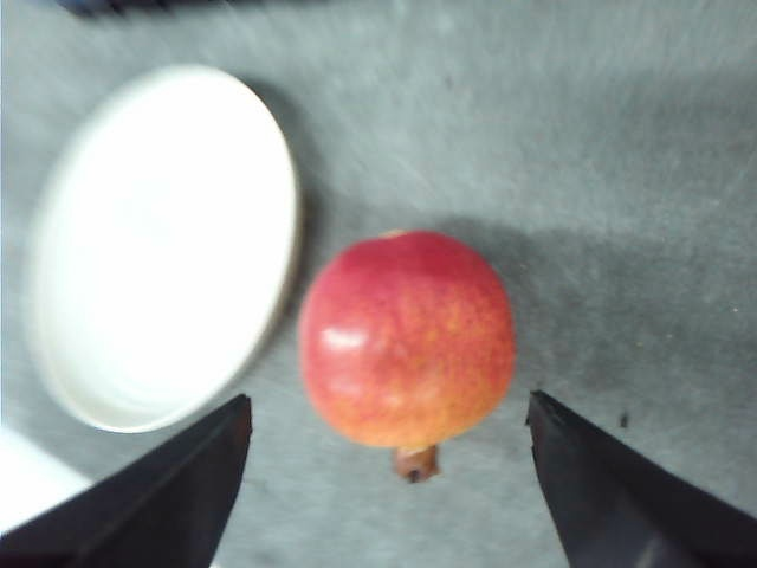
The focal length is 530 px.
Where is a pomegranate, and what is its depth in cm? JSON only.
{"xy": [408, 339], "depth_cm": 16.0}
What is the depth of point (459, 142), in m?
0.24
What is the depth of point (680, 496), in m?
0.08
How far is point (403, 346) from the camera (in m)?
0.16
